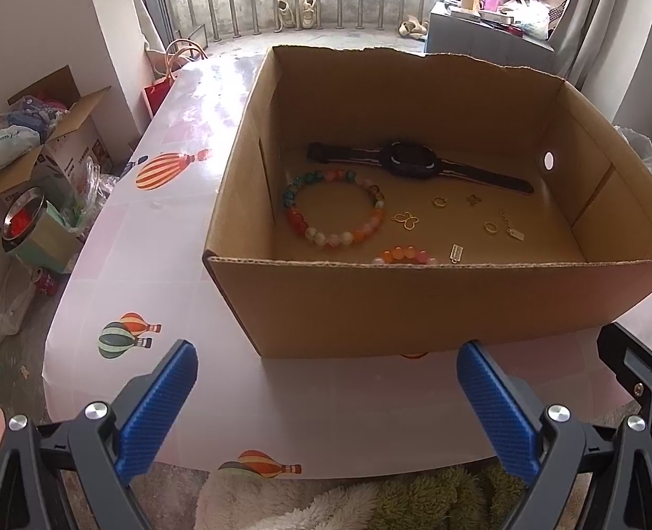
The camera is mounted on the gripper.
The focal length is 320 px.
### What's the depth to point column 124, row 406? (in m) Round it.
0.07 metres, roughly.

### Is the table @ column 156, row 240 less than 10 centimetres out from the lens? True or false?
False

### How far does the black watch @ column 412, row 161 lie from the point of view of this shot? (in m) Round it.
0.29 metres.

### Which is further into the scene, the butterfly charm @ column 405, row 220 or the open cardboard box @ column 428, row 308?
It would be the butterfly charm.

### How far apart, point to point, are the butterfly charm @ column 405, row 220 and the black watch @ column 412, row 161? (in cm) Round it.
They're about 7 centimetres apart.

